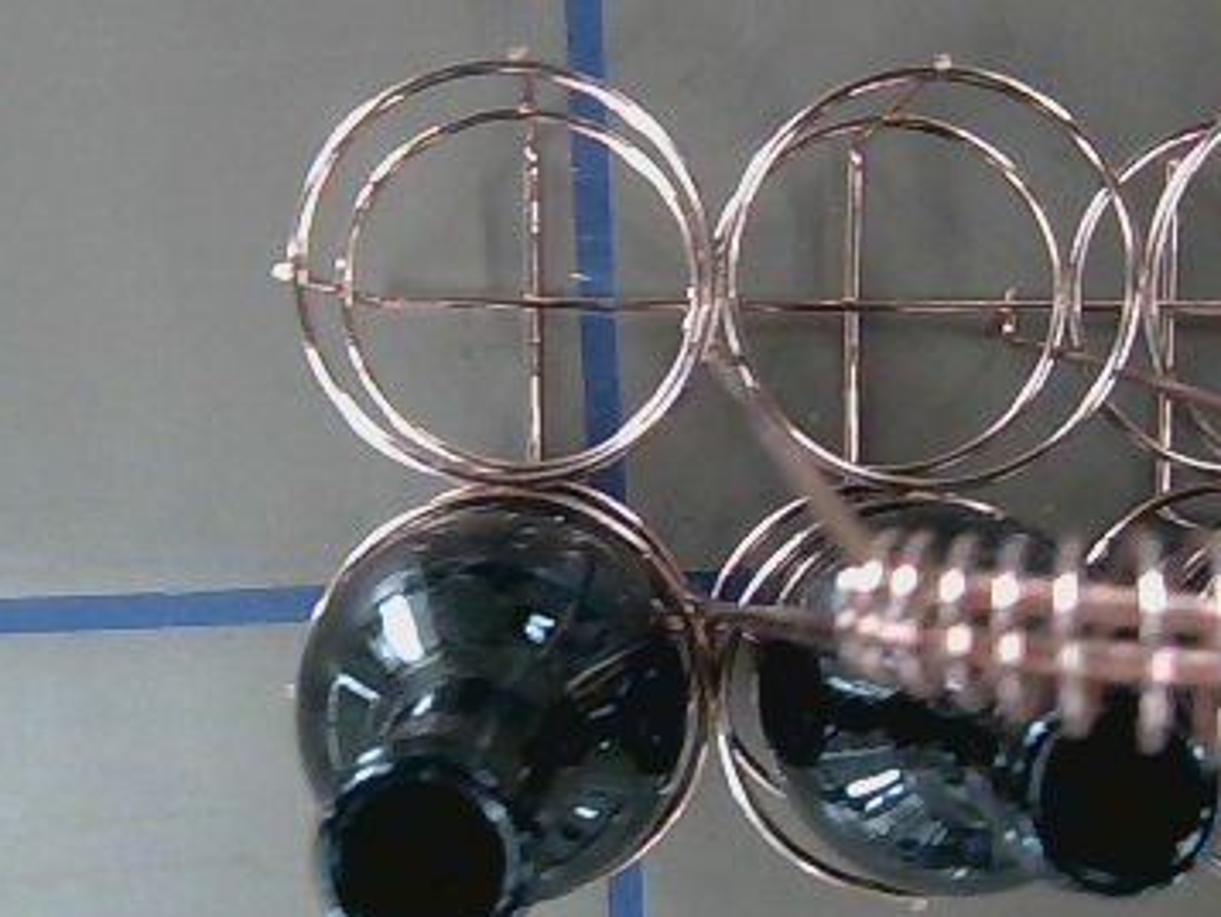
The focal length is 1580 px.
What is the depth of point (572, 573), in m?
0.282
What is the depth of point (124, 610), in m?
0.439
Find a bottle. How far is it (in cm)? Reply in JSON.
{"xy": [497, 679], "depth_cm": 24.1}
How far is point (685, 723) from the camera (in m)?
0.295
